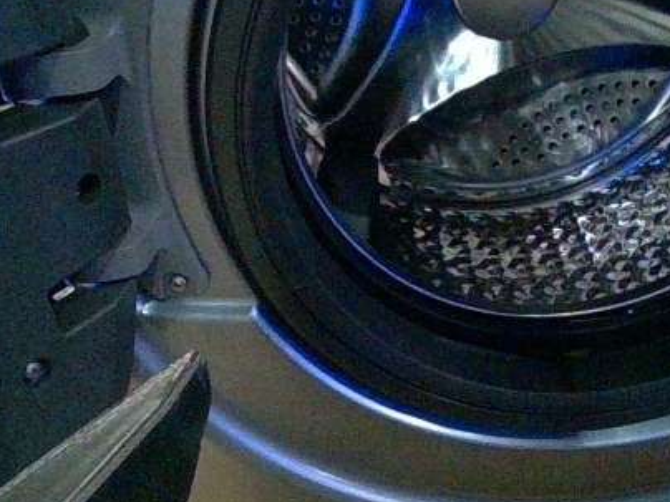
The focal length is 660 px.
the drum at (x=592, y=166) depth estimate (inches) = 29.1
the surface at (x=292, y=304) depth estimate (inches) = 13.0
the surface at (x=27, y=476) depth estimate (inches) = 2.9
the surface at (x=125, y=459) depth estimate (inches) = 3.1
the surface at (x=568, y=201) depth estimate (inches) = 28.1
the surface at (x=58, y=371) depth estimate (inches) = 10.3
